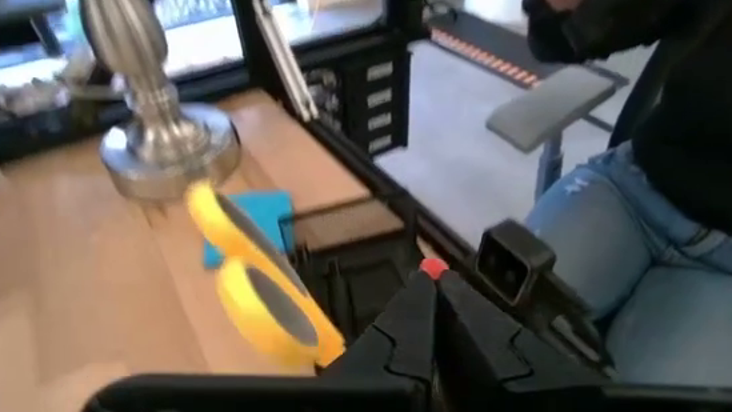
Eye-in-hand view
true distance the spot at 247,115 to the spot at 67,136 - 0.195 m.
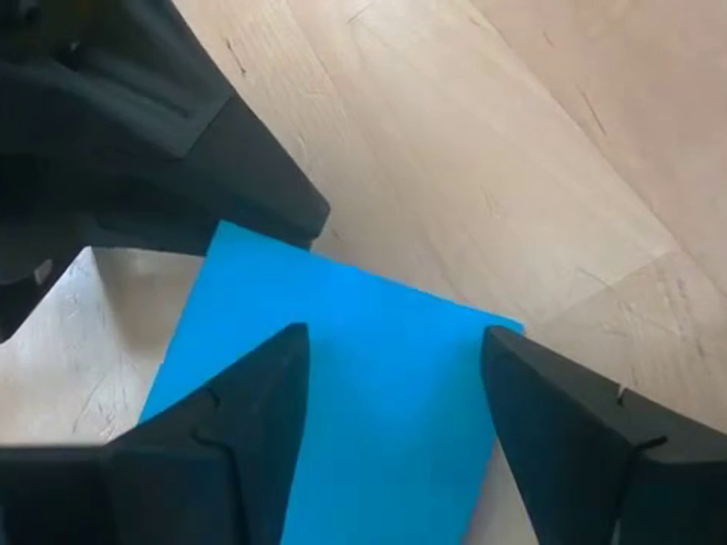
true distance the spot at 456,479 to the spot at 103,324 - 0.140 m.
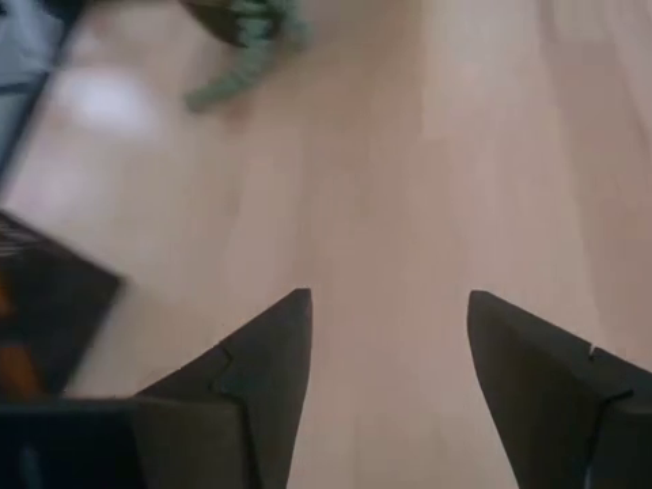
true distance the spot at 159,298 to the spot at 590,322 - 0.275 m.
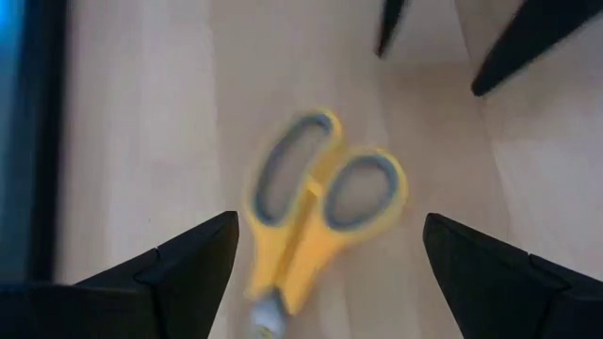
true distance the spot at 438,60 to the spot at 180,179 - 0.155 m.
